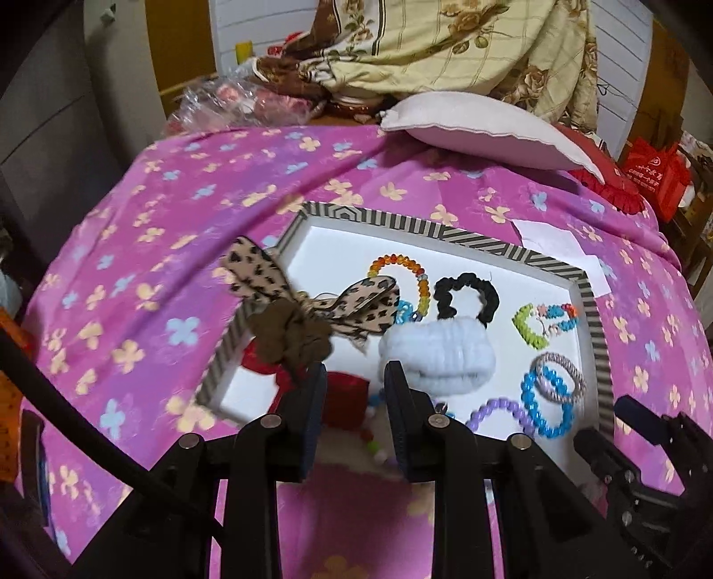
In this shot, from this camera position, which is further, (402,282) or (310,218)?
(310,218)

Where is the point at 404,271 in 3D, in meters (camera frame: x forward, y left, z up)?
(0.267, -0.047, 0.027)

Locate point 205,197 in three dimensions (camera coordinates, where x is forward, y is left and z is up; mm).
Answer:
(358, 235, 158)

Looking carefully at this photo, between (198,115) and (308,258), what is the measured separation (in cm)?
59.7

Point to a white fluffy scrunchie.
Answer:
(439, 352)

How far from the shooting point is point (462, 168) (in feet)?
1.345

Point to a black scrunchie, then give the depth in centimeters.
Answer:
(466,294), 25.3 centimeters

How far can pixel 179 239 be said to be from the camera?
0.303 meters

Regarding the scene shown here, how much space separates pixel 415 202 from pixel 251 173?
10.51 inches

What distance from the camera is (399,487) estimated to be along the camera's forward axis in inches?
6.27

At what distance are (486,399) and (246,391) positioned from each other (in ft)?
0.633

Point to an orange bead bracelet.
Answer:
(401,272)

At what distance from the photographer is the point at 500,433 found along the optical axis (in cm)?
17.7

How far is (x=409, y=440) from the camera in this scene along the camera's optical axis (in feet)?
0.240

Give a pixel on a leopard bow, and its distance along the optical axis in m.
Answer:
[312, 303], 0.210 m

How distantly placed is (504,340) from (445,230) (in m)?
0.123

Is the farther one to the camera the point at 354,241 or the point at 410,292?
the point at 354,241

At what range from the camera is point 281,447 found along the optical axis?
0.071 m

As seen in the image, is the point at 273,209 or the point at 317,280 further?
the point at 273,209

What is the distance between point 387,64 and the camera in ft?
1.849

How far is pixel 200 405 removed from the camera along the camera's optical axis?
15.9 centimetres
